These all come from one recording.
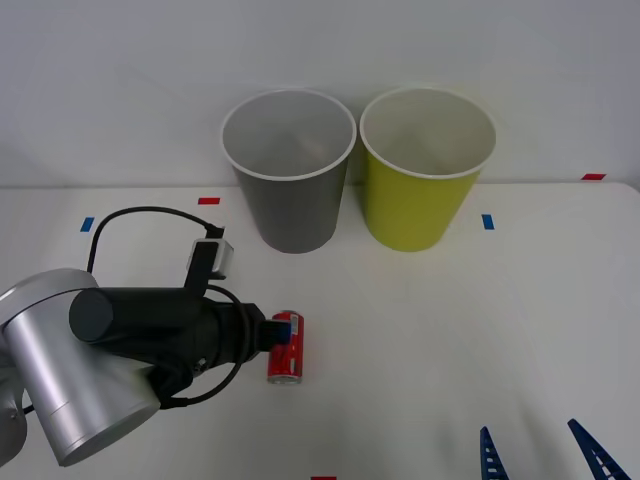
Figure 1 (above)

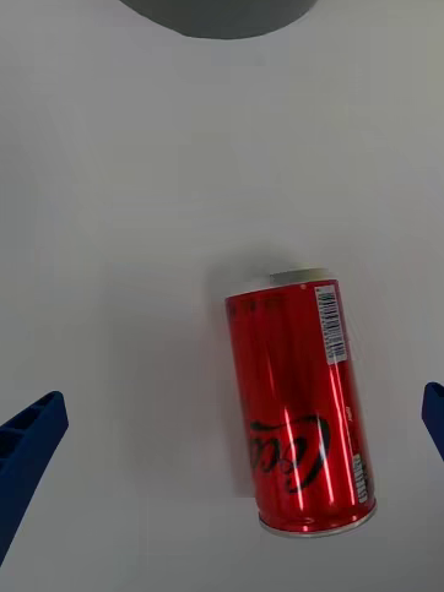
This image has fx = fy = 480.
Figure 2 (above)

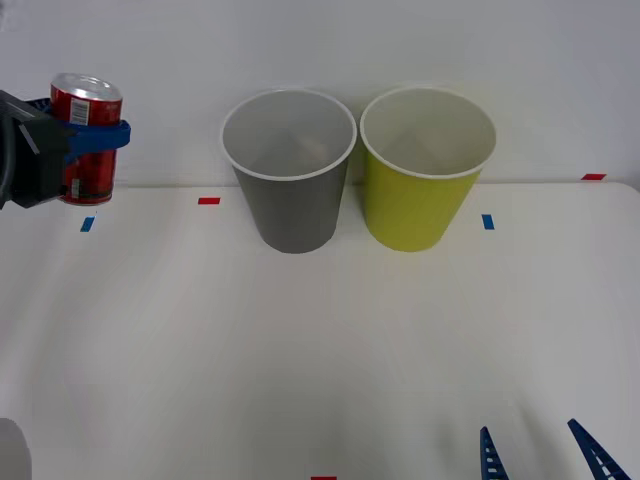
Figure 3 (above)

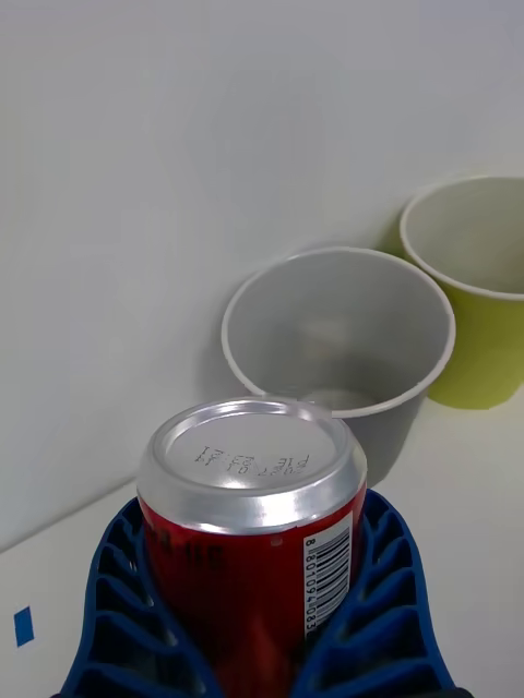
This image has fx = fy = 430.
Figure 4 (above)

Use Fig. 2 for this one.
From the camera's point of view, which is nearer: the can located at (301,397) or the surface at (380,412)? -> can located at (301,397)
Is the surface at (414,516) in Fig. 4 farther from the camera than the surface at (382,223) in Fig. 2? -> yes
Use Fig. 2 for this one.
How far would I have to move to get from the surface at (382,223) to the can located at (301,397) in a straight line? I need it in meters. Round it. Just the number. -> 0.12
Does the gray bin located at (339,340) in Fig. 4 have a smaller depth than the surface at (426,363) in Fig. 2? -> no
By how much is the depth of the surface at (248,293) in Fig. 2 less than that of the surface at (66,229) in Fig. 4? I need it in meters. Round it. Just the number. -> 0.13
